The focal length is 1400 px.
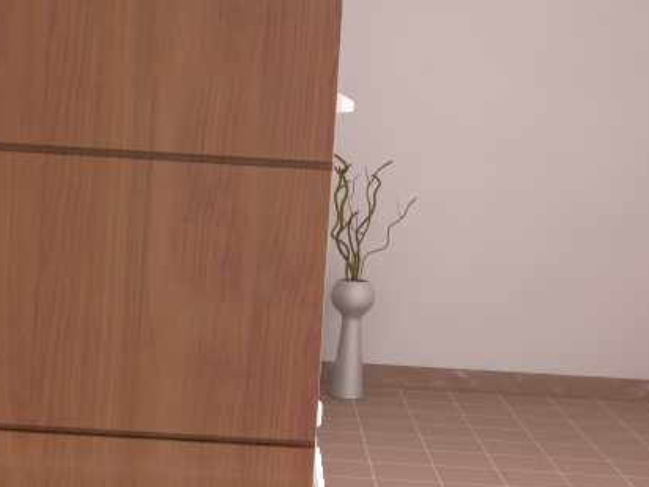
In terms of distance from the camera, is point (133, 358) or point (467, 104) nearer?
point (133, 358)

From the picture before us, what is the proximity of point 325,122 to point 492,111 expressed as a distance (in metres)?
4.81

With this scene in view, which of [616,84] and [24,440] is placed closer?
[24,440]

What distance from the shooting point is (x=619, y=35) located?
6673mm

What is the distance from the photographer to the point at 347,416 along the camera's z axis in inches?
236

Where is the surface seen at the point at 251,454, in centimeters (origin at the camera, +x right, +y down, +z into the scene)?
(-11, 30, 200)

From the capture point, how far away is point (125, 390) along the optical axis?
6.51ft

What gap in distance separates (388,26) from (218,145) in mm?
4779

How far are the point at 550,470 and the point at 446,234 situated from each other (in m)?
1.73

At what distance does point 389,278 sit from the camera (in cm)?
674

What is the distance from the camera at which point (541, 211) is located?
6735 mm

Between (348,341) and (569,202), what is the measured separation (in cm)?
129

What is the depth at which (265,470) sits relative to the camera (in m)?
2.00

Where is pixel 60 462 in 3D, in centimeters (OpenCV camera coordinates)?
(-38, 31, 199)

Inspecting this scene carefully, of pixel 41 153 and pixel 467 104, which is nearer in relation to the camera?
pixel 41 153

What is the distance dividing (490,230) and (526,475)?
181 centimetres

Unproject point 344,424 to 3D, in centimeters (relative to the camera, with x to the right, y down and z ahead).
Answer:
(8, 76, 583)

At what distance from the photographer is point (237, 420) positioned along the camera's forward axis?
199 centimetres

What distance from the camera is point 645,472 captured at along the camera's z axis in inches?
211

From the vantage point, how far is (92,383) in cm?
198

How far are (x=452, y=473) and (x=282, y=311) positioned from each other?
10.8ft
